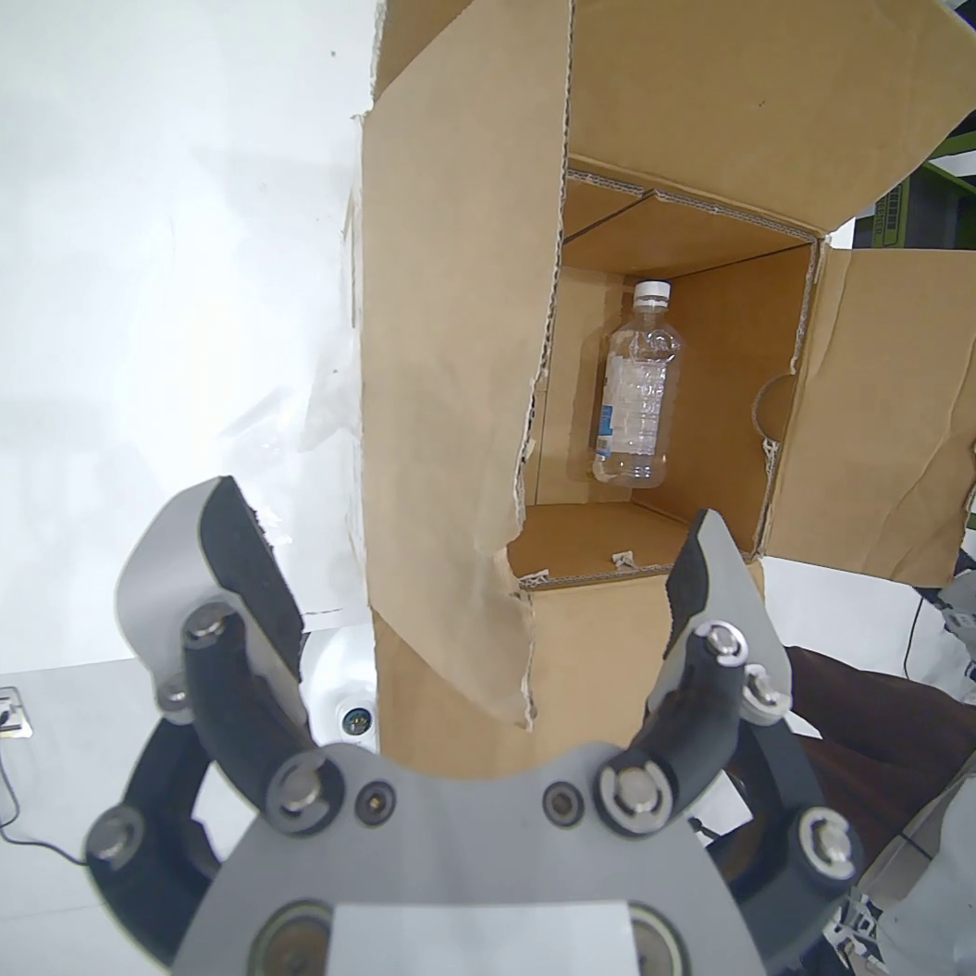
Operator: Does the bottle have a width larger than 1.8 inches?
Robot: yes
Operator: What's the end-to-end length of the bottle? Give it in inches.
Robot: 7.4 inches
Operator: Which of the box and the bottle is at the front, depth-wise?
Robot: the box
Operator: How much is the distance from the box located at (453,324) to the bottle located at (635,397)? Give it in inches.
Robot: 11.5 inches
